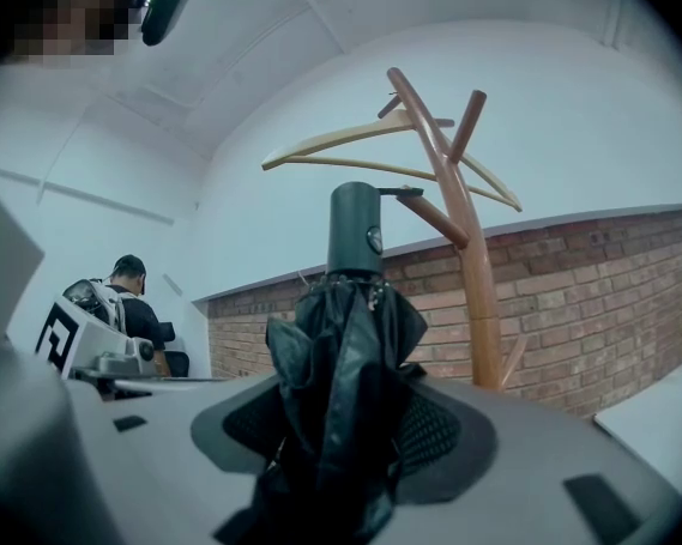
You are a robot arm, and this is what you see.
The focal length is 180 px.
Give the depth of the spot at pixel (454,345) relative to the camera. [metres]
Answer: 0.507 m
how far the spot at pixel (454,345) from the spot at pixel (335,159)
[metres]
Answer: 0.610 m
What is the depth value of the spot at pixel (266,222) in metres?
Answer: 0.848 m
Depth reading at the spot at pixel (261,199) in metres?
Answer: 0.913 m
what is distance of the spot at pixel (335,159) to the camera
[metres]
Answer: 0.214 m
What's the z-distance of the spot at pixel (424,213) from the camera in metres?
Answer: 0.163 m
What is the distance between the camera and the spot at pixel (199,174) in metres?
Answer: 1.554 m
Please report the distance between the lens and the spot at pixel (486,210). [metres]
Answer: 0.414 m
